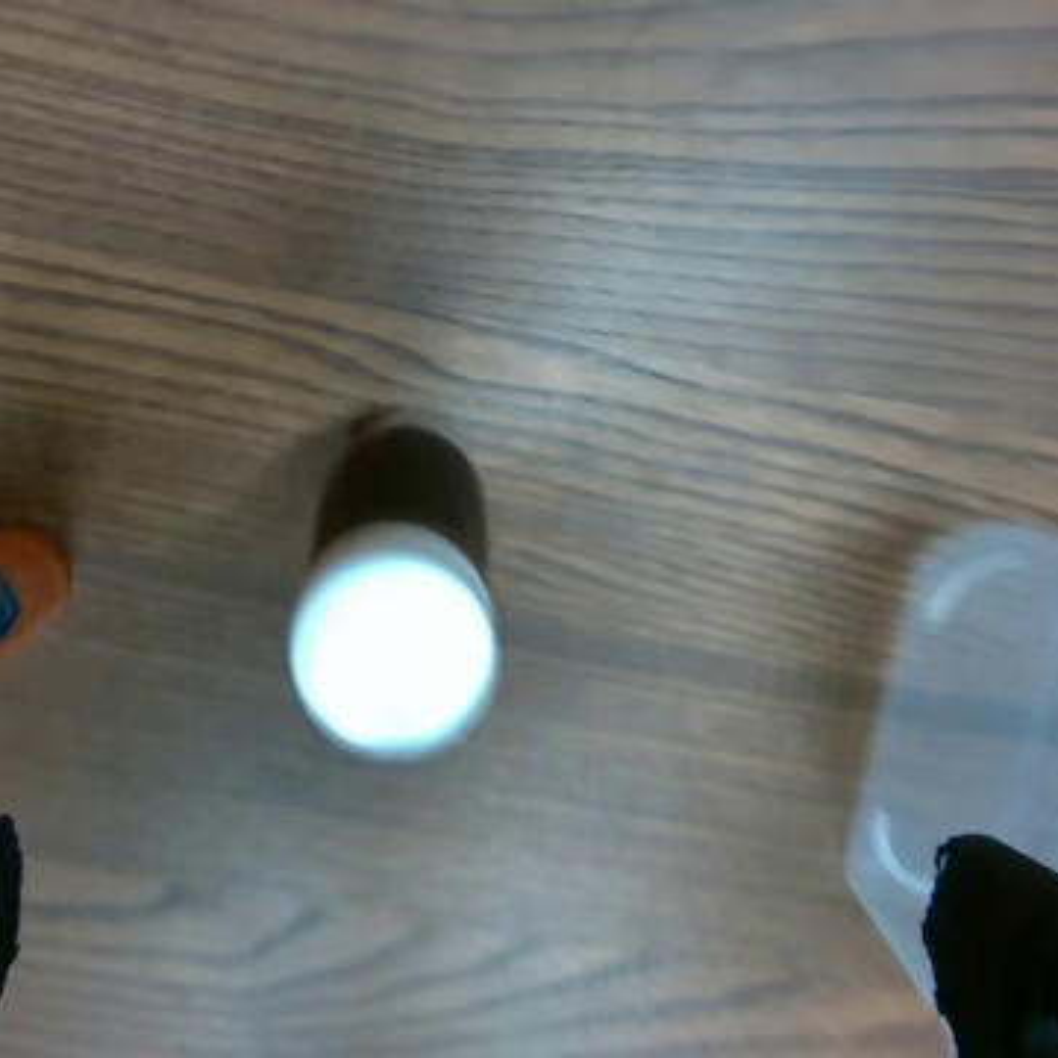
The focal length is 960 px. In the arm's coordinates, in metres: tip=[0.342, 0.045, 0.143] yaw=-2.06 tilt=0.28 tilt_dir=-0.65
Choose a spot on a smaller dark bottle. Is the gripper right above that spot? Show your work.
Smaller dark bottle: pixel (392, 621)
Where the gripper would land: (451, 715)
Error right in the picture ≈ -0.008 m
Error up in the picture ≈ 0.014 m
Picture right, in the arm's axes = (cos(yaw), sin(yaw)) = (cos(-2.06), sin(-2.06)) = (-0.470, -0.883)
Picture up, in the arm's axes = (-sin(yaw), cos(yaw)) = (0.883, -0.470)
Move = error right · picture right + error up · picture up = -0.008 · (-0.470, -0.883) + 0.014 · (0.883, -0.470) = (0.016, 0.000) m
Target = tip + move = (0.342, 0.045) + (0.016, 0.000) = (0.358, 0.045) m
Length of the move = √(0.016² + 0.000²) = 0.016 m
Lined up (within 0.02 m)? 0.016 < 0.02, so yes
